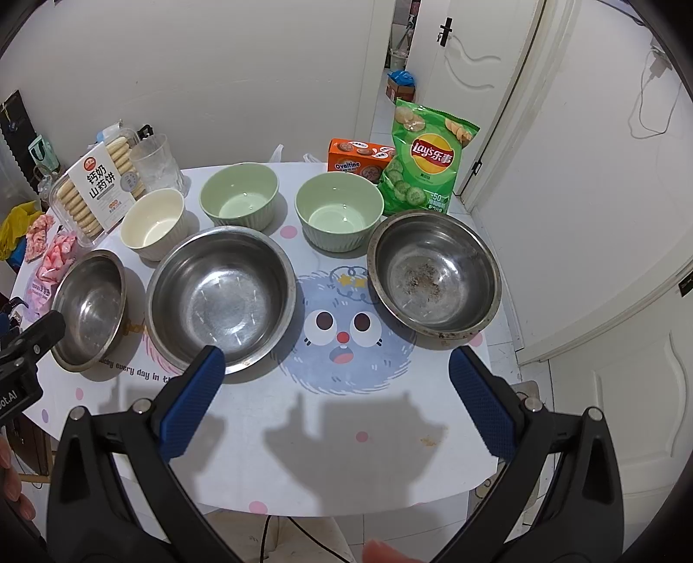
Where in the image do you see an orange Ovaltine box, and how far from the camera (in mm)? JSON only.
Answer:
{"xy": [360, 160], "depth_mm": 406}

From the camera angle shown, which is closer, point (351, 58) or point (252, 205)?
point (252, 205)

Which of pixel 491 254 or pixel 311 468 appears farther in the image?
pixel 491 254

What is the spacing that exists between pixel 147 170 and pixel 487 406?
0.469 metres

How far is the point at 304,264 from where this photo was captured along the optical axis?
1.161 feet

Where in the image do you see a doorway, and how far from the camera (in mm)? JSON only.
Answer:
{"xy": [403, 78], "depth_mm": 2002}

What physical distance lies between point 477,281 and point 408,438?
0.224 m

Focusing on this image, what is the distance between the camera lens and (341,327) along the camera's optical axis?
12.39 inches

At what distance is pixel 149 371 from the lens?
25.9 cm

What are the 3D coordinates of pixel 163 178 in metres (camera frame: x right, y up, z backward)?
(-0.279, 0.152, -0.347)

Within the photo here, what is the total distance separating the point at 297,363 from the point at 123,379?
24.3 cm

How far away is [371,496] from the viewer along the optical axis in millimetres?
214

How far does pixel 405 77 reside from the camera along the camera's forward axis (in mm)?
1999

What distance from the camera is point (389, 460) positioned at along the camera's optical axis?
0.237 m

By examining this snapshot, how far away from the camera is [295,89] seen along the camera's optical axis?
79.2 cm

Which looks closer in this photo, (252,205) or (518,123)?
(252,205)

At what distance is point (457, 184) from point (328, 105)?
3.252ft

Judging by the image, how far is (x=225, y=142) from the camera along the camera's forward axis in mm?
954

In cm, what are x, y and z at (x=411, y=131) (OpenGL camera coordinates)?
(11.0, 20.3, -33.7)
